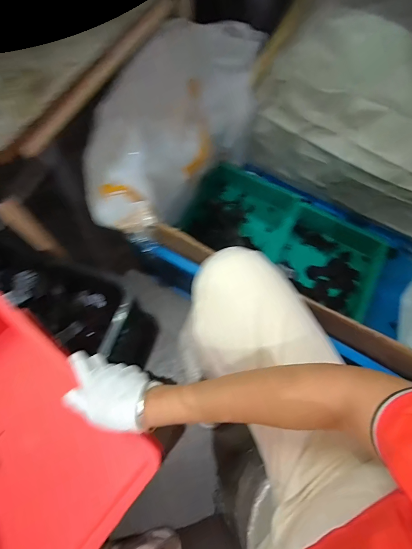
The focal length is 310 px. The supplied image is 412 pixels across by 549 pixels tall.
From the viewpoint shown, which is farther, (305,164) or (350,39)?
(305,164)

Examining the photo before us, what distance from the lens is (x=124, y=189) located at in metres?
0.58

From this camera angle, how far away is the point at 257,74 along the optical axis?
2.335ft

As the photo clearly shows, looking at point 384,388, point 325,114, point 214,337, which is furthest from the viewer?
point 325,114

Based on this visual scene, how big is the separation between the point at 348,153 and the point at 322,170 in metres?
0.09

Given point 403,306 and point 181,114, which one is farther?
point 403,306

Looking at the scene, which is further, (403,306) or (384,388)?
(403,306)

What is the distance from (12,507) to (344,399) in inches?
18.25

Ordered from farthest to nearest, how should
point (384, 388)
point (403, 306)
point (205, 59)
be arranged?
point (403, 306) → point (205, 59) → point (384, 388)

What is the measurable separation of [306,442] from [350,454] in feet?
0.18

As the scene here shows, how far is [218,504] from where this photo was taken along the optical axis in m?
0.68

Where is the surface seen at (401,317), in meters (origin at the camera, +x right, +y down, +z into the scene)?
(0.506, 0.112, 0.806)

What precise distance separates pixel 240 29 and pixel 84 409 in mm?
741

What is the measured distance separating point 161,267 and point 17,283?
0.32 meters

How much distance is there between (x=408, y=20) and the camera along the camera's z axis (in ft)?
2.21

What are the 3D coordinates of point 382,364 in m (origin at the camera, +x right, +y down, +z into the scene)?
(0.324, 0.166, 0.571)

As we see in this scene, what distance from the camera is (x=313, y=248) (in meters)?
0.86

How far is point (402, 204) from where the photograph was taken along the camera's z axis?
29.91 inches

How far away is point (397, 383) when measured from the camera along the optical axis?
28.4cm

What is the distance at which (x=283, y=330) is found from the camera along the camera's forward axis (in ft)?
1.30

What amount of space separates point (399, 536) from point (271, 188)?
81.2cm

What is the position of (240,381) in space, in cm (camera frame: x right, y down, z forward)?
(3.7, 11.8, 34.0)

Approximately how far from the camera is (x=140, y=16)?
488 millimetres
